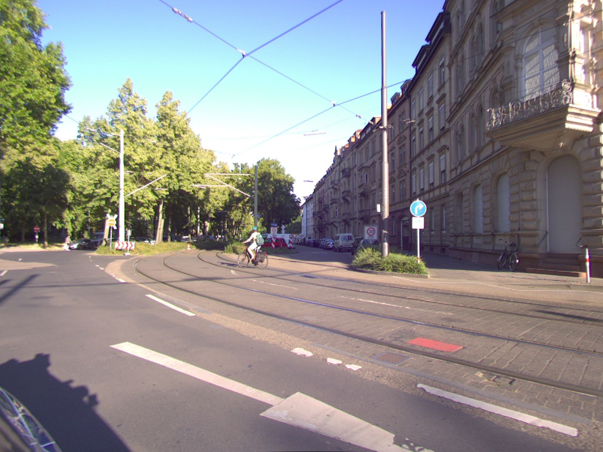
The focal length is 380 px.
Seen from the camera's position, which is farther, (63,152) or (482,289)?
(63,152)

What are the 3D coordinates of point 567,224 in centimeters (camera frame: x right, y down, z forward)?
(926, -6, 1272)

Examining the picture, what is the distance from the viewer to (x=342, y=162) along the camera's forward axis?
7194 centimetres

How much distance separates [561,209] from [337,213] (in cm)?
6371

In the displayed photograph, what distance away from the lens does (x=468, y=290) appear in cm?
995

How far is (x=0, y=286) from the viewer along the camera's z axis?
11.2 m

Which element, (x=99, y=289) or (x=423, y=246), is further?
(x=423, y=246)

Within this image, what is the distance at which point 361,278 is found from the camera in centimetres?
1300

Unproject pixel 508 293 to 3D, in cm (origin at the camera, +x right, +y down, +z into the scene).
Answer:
(517, 165, 920)

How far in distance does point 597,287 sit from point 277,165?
64.1 meters

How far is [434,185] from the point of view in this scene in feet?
94.9

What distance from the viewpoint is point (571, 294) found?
9243 millimetres

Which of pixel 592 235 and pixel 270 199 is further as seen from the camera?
pixel 270 199

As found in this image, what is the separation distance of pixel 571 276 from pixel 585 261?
5.24 ft

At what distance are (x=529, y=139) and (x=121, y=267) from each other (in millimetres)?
18302

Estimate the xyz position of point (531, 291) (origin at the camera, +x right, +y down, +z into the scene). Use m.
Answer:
(6.04, 1.68, 9.66)

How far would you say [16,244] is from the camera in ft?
188

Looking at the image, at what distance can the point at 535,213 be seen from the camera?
43.8 feet

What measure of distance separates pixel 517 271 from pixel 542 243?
1348mm

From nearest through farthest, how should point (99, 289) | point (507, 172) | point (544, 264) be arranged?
point (99, 289), point (544, 264), point (507, 172)

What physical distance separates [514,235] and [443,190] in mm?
12431

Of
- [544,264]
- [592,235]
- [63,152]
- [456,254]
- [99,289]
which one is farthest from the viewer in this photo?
[63,152]

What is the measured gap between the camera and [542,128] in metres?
11.8
